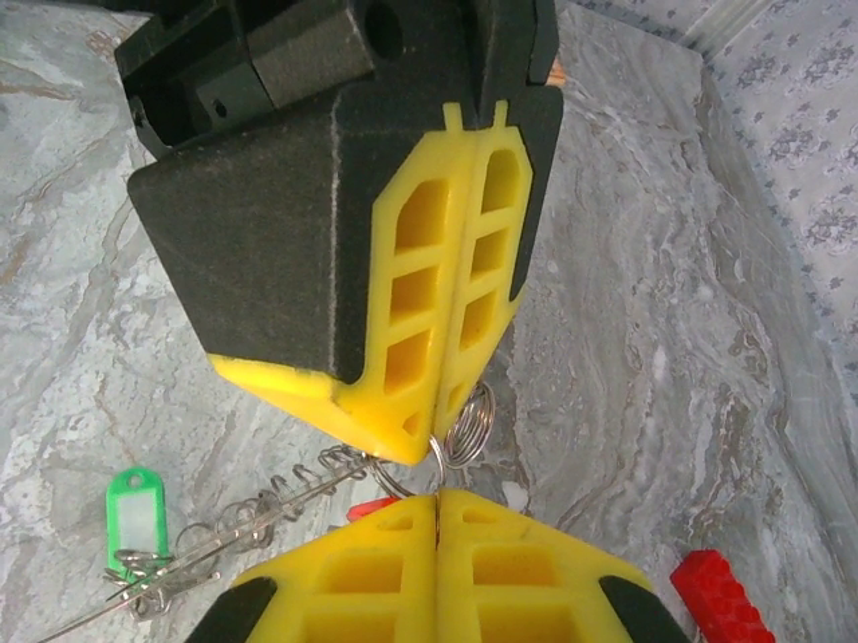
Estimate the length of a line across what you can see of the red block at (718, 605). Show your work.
True span ≈ 3.4 cm
Edge pixels: (696, 620), (743, 591)
Span in pixels = √((743 − 696)² + (620 − 591)²) = 55 px
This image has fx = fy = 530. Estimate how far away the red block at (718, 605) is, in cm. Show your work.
Depth = focal length × true span ÷ span in pixels = 530 × 3.4 ÷ 55 = 32.8 cm
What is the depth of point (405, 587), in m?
0.062
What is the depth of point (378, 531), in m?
0.076
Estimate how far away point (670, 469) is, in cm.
37.3
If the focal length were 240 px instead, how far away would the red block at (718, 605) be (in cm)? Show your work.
Depth = focal length × true span ÷ span in pixels = 240 × 3.4 ÷ 55 = 14.8 cm
